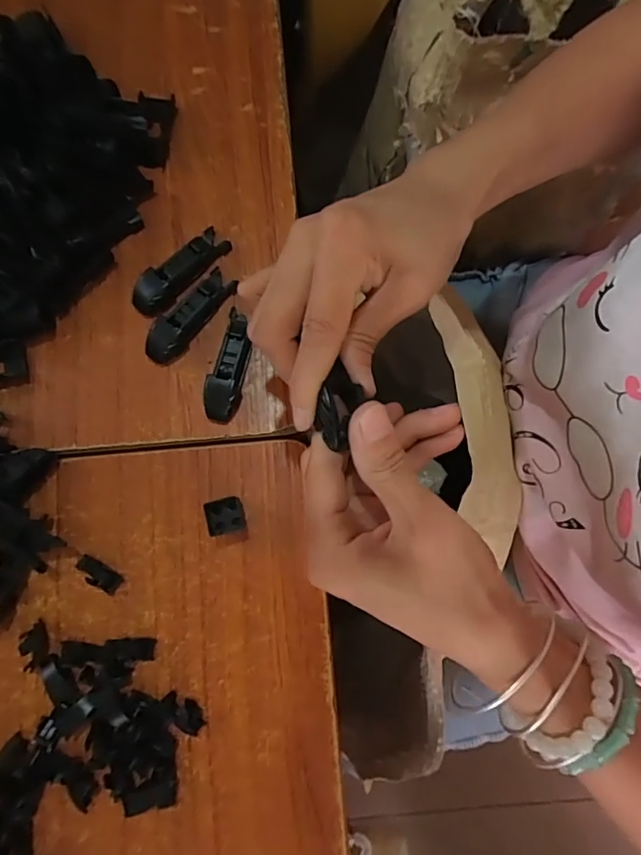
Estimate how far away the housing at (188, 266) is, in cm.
32.1
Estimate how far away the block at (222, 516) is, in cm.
28.8
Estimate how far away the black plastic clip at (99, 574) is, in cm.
28.6
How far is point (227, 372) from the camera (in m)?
0.300
